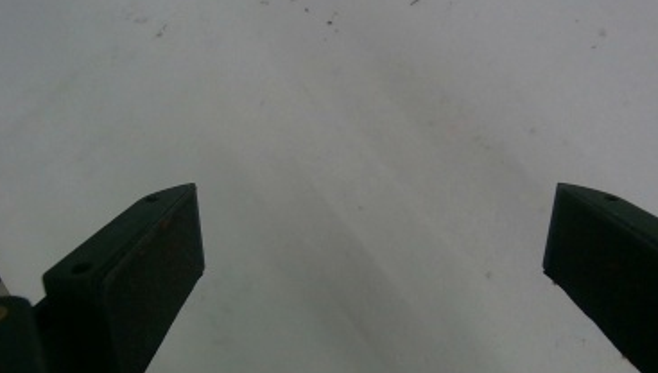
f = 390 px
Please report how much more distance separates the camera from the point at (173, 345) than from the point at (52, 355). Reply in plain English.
Close to 98 millimetres.
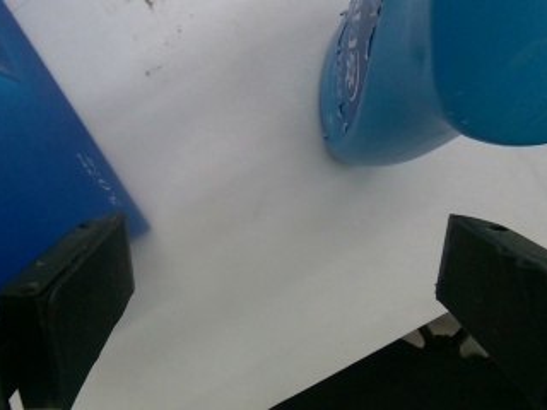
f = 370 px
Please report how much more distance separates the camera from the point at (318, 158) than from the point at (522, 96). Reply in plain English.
Close to 150 millimetres.
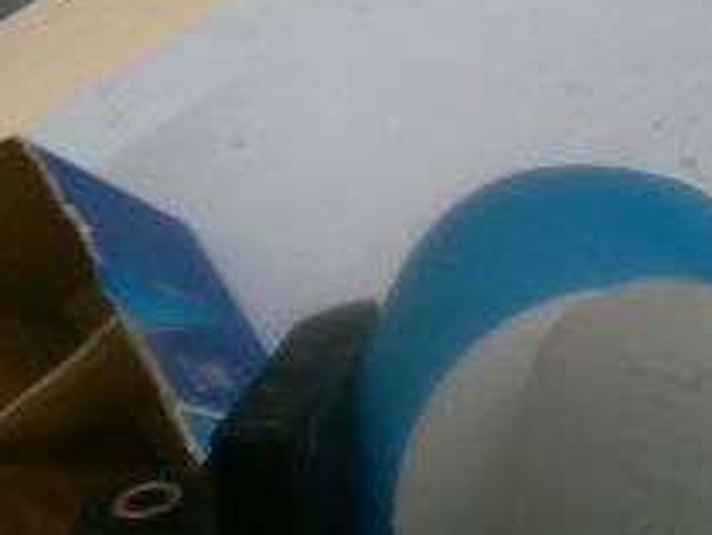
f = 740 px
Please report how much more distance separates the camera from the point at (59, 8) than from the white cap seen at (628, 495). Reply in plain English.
Close to 511 millimetres.
